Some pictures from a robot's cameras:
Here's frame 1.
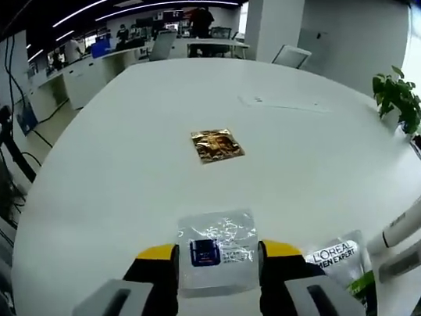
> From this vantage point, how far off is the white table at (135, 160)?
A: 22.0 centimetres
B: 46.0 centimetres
A
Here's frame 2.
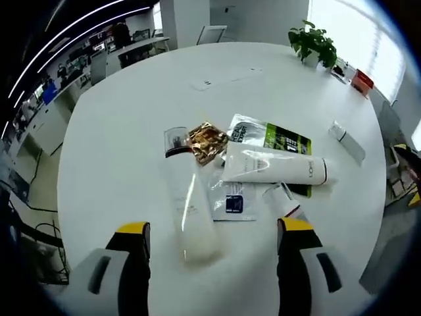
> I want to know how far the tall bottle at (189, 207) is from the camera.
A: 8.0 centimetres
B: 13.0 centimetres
B
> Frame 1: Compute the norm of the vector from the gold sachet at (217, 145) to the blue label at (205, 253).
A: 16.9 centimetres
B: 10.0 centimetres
A
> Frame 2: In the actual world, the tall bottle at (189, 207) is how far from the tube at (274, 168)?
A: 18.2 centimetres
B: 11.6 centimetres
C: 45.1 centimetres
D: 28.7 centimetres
B
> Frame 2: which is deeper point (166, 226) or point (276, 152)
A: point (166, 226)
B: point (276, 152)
B
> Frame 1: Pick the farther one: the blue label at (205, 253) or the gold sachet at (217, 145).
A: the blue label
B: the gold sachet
B
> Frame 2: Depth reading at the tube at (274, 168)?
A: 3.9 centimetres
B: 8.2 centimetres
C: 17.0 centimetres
C
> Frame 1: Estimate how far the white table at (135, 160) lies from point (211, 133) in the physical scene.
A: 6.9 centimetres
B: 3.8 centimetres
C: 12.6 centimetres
C
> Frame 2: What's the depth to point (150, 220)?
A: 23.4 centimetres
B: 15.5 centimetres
B
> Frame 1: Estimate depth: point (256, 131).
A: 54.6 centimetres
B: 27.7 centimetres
B
